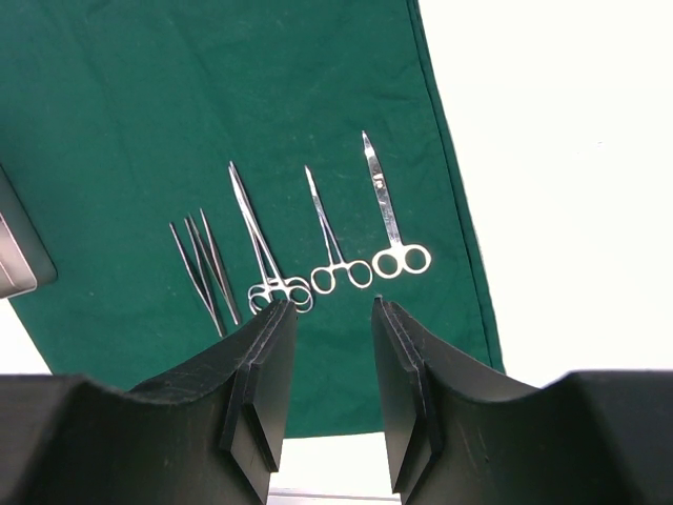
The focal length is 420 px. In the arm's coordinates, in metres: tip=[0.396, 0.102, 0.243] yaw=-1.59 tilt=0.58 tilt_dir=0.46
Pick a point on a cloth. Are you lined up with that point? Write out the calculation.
Cloth: at (131, 100)
Where the gripper would land: (408, 182)
Gap right in the picture ~ -0.276 m
Gap up in the picture ~ 0.065 m
Picture right, in the arm's axes = (cos(yaw), sin(yaw)) = (cos(-1.59), sin(-1.59)) = (-0.019, -1.000)
Picture up, in the arm's axes = (-sin(yaw), cos(yaw)) = (1.000, -0.019)
Move = gap right * picture right + gap up * picture up = -0.276 * (-0.019, -1.000) + 0.065 * (1.000, -0.019) = (0.070, 0.275) m
Goal = tip + move = (0.396, 0.102) + (0.070, 0.275) = (0.466, 0.377) m
Distance to move = sqrt(0.070**2 + 0.275**2) = 0.284 m
Lined up (within 0.02 m)? 0.284 >= 0.02, so no
